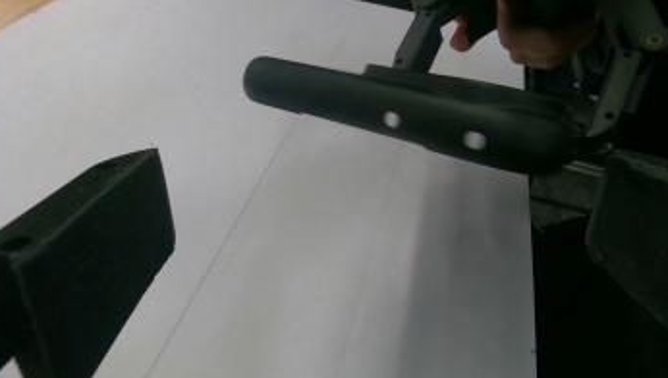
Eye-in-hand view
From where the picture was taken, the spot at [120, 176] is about 75 millimeters away.
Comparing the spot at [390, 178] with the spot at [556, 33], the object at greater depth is the spot at [390, 178].
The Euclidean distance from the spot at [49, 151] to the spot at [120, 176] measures 293 millimeters.
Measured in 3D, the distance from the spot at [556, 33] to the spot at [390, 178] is 149 millimeters.
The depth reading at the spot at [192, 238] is 273 millimeters.
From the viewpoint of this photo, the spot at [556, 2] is 218 millimeters away.
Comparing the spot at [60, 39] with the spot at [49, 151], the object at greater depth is the spot at [60, 39].
